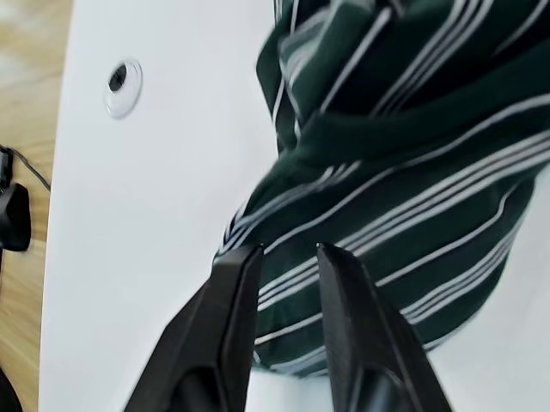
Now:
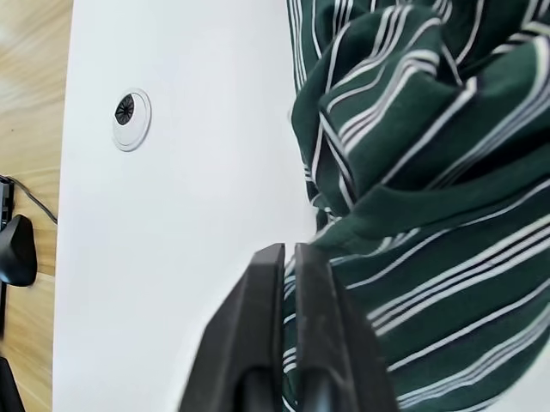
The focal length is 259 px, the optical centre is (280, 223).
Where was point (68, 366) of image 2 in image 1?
[55, 326]
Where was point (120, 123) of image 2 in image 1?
[113, 91]
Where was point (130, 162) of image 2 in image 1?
[120, 128]
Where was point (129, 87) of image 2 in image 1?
[123, 57]
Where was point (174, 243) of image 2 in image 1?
[157, 204]
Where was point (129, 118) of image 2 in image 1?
[121, 85]
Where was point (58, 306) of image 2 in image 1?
[48, 269]
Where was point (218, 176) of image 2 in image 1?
[200, 139]
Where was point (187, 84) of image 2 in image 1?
[176, 52]
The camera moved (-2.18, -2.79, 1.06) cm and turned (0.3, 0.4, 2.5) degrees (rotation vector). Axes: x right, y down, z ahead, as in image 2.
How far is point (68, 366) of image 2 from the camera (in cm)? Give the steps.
In image 1: (55, 326)
Lens distortion: small
With the camera's turn undone = (55, 326) rotated by (-0.3, -0.4, -2.5) degrees = (56, 338)
Parallax in y = 338 - 366 = -28 px
Pixels from centre = 338 - 223 = 115 px
Depth = (focal length × move down - pixels from centre × move ahead) / parallax = (259 × (-2.79) - 115 × 1.06) / (-28) = (-722.61 - 121.9) / (-28) = -844.51 / (-28) = 30.2 cm
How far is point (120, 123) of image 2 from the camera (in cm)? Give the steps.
In image 1: (113, 91)
Lens distortion: small
With the camera's turn undone = (113, 91) rotated by (-0.3, -0.4, -2.5) degrees = (105, 100)
Parallax in y = 100 - 123 = -23 px
Pixels from centre = 100 - 223 = -123 px
Depth = (focal length × move down - pixels from centre × move ahead) / parallax = (259 × (-2.79) - (-123) × 1.06) / (-23) = (-722.61 - (-130.38)) / (-23) = -592.23 / (-23) = 25.7 cm
